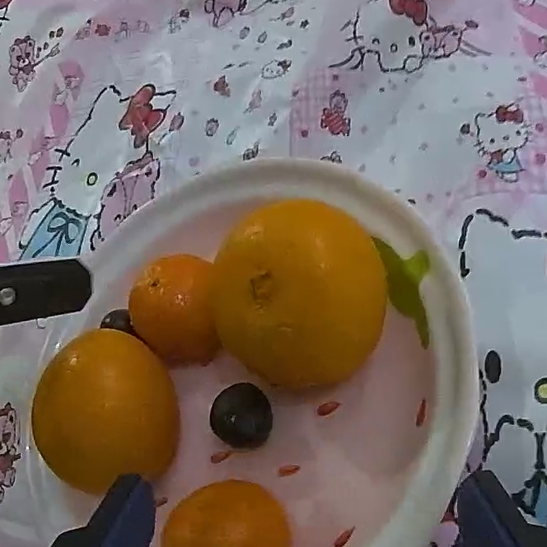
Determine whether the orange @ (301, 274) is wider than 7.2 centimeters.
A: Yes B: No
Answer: B
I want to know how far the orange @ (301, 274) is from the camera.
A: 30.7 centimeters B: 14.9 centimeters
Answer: B
